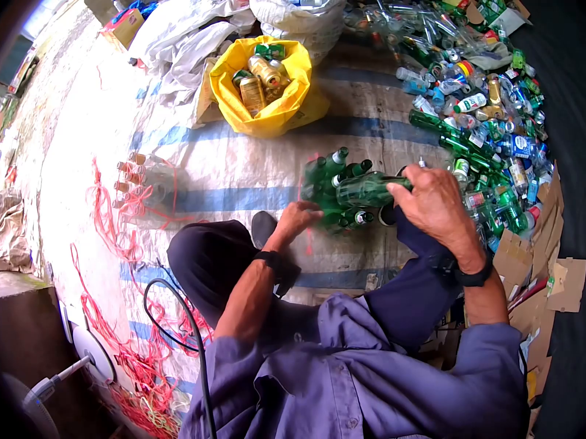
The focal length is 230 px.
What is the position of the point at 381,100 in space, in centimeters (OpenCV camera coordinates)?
(38.4, -53.4, 84.8)

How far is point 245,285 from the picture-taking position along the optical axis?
1.202 feet

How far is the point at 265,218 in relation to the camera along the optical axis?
2.539 feet

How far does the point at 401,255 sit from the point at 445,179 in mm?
659

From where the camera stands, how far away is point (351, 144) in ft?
2.694

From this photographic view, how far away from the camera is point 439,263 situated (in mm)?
274

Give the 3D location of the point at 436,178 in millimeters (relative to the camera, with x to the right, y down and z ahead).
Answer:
(174, -50, 233)

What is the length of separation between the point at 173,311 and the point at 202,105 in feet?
2.801

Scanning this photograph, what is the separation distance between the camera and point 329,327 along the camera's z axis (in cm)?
38.9

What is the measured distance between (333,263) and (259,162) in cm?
46.3

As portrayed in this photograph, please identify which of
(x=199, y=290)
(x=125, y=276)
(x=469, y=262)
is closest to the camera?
(x=469, y=262)

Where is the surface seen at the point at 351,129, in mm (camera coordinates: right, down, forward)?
(232, -365, 844)

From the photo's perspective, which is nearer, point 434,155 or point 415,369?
point 415,369

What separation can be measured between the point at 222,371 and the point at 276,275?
0.214 metres

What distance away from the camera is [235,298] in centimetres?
34.9

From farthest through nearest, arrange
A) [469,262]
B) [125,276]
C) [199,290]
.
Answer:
[125,276], [199,290], [469,262]

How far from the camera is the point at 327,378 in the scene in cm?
23.3

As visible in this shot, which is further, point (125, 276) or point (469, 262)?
point (125, 276)

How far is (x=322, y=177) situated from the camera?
681mm

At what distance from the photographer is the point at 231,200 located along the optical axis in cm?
82.2

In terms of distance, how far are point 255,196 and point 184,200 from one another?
291 mm

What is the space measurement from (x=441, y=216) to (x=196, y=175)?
84.4 centimetres
